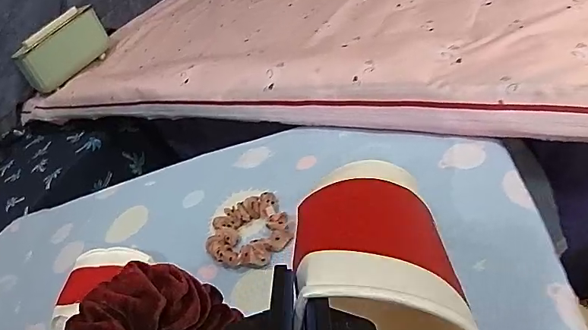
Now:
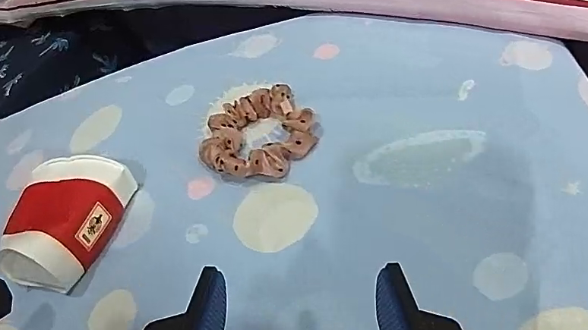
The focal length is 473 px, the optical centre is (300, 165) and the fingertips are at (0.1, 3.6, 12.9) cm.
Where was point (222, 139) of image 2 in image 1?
[223, 237]
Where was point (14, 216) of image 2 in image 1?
[63, 293]
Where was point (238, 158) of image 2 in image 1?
[233, 251]
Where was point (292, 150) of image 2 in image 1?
[272, 245]
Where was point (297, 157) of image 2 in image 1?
[277, 250]
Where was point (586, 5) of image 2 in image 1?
[511, 108]
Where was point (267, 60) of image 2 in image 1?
[261, 170]
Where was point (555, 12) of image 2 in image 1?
[487, 117]
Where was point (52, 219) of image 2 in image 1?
[95, 296]
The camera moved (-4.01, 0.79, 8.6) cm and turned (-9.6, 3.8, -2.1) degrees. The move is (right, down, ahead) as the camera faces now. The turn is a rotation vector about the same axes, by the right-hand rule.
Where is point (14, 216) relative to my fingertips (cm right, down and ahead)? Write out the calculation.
Same point in image 1: (63, 293)
Lens distortion: too large to triangulate
Depth by eye ≈ 26.1 cm
Right of the camera ≈ -18.3 cm
Down from the camera ≈ 3.3 cm
From the fingertips = (right, down, depth) − fingertips = (-18.3, 3.3, 26.1) − (0.1, 3.6, 12.9) = (-18.4, -0.3, 13.2) cm
Between the fingers? no
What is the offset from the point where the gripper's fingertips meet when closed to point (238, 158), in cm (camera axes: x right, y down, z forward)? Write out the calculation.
Same point in image 1: (233, 251)
Lens distortion: small
Corrected for the turn = (233, 251) rotated by (9.6, -3.8, 2.1) degrees = (200, 168)
Disparity in x = 200 − 238 = -38 px
Pixels from centre = 200 − 300 = -100 px
Depth = (focal length × move right − pixels from centre × move ahead) / disparity = (473 × (-4.01) − (-100) × 8.6) / (-38) = (-1896.73 − (-860)) / (-38) = -1036.73 / (-38) = 27.3 cm
Right of the camera = (x − centre x) × depth / focal length = (238 − 300) × 27.3 / 473 = -3.6 cm
Down from the camera = (y − centre y) × depth / focal length = (158 − 165) × 27.3 / 473 = -0.4 cm
From the fingertips = (right, down, depth) − fingertips = (-3.6, -0.4, 27.3) − (0.1, 3.6, 12.9) = (-3.7, -4.0, 14.4) cm
Between the fingers? no
